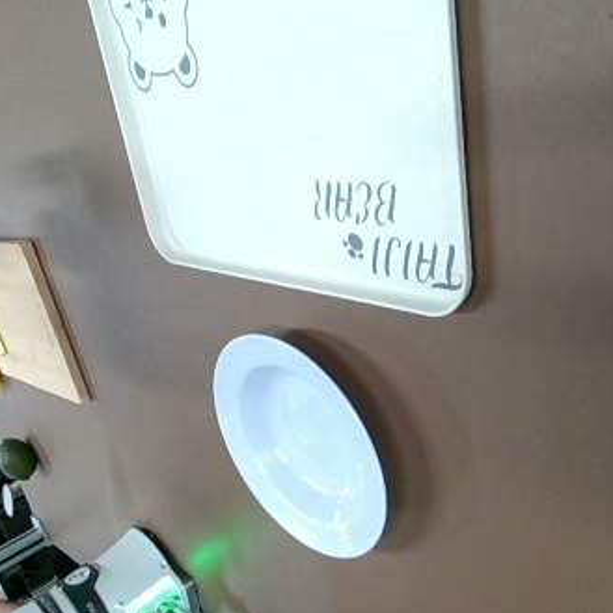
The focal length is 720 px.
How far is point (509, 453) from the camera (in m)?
0.502
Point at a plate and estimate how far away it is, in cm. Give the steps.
Location: (297, 438)
Endpoints: (236, 340), (364, 552)
Span in pixels = √((364 − 236)² + (552 − 340)²) = 248 px
Real span ≈ 21.5 cm
Distance = focal length × real span ÷ span in pixels = 720 × 21.5 ÷ 248 = 62.4 cm
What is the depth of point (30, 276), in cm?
97.6
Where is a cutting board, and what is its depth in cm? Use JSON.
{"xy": [6, 267], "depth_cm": 102.1}
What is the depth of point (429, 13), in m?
0.401
